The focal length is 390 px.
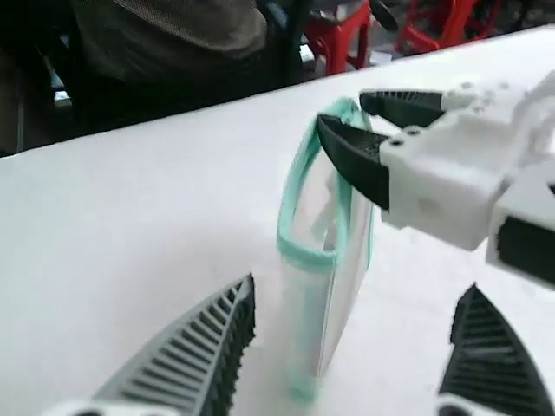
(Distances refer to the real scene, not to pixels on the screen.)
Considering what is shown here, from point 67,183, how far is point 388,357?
0.423m

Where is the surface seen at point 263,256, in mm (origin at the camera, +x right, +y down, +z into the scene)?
(-17, 52, 401)

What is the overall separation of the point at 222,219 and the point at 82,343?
0.178 m

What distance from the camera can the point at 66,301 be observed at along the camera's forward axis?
1.287 ft

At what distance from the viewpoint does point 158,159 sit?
0.503 m

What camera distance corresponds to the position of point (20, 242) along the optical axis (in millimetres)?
443

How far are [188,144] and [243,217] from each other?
0.483 ft

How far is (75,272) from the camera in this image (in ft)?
1.351

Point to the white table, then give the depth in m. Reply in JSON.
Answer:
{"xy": [130, 217], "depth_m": 0.450}

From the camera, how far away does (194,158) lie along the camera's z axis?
1.633 ft

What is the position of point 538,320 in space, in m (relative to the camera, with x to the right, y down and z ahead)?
(0.221, 0.098, 0.336)

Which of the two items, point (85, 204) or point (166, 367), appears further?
point (85, 204)

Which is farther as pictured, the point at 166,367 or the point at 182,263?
the point at 182,263

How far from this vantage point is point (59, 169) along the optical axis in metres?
0.509

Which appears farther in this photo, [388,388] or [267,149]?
[267,149]

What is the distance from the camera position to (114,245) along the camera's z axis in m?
0.428

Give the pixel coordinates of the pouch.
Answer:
(342, 260)

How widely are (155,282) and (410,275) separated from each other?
251 millimetres

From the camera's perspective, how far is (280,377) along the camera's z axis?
32.8 centimetres
